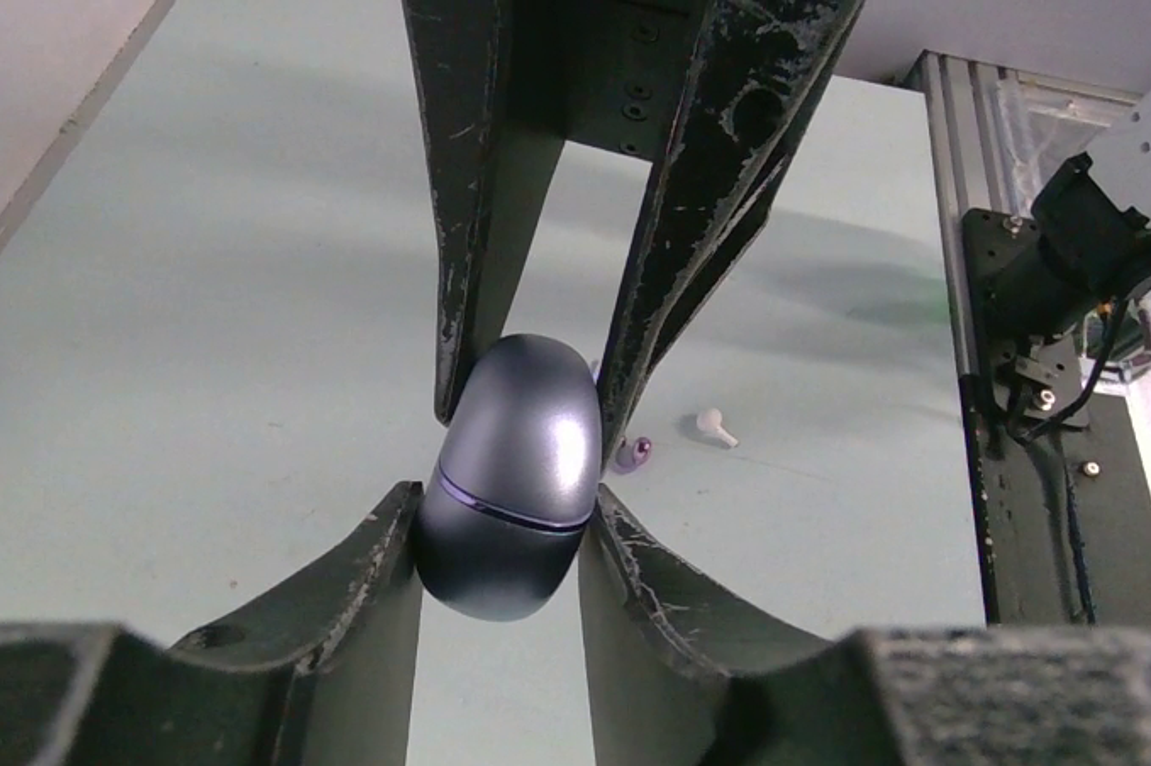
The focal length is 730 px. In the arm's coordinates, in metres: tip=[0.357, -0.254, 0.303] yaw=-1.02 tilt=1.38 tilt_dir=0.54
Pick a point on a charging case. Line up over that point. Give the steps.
Charging case: at (511, 477)
Spot straight below the gripper: (483, 699)
Gap right in the image ≈ -0.001 m
Gap up in the image ≈ -0.009 m (measured parallel to the ground, though from here the point appears above the landing spot)
Image right, in the arm's axes = (cos(yaw), sin(yaw)) = (cos(-1.02), sin(-1.02)) = (0.523, -0.852)
Image up, in the arm's axes = (-sin(yaw), cos(yaw)) = (0.852, 0.523)
Move = gap right · image right + gap up · image up = -0.001 · (0.523, -0.852) + (-0.009) · (0.852, 0.523) = (-0.008, -0.004) m
Target = tip + move = (0.357, -0.254) + (-0.008, -0.004) = (0.349, -0.258) m
Distance to move = √((-0.008)² + (-0.004)²) = 0.009 m
Lined up before the move (within 0.02 m)? 0.009 < 0.02, so yes
